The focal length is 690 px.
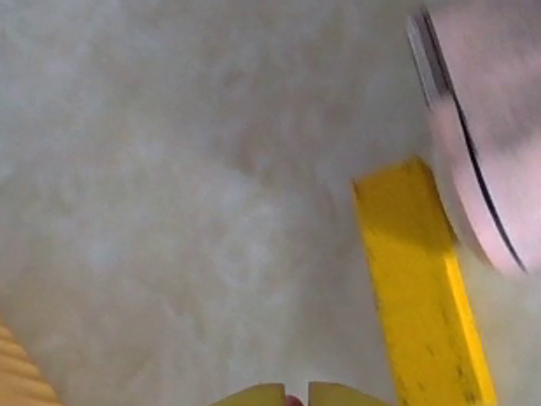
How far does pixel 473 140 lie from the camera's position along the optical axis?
0.651 ft

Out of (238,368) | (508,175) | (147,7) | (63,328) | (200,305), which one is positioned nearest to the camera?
(508,175)

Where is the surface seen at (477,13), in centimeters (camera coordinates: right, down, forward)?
(6.5, -6.0, 21.2)

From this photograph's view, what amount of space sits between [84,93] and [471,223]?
10.56 inches

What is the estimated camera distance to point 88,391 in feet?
1.059

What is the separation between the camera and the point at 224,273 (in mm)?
303

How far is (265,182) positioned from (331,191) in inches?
1.36

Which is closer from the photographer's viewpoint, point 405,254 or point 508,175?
point 508,175

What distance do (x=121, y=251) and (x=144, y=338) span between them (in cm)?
4.8

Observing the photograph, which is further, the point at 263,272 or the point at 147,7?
the point at 147,7

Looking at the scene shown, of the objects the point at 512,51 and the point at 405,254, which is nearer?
the point at 512,51

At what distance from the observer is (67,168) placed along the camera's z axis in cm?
38.4

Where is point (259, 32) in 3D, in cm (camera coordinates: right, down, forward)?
(-0.5, -8.5, 33.8)

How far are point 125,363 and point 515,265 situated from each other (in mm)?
186

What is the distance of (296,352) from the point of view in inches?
10.72

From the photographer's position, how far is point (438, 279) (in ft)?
0.771

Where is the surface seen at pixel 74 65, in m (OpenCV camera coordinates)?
(-0.117, -0.083, 0.412)

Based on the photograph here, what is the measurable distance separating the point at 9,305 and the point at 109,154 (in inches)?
3.78

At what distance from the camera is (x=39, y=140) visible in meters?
0.406

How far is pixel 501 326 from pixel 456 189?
63 mm

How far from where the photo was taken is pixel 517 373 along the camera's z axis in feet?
0.743

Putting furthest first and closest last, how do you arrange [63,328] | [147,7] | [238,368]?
[147,7] > [63,328] > [238,368]

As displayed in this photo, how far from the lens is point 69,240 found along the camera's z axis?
364 millimetres
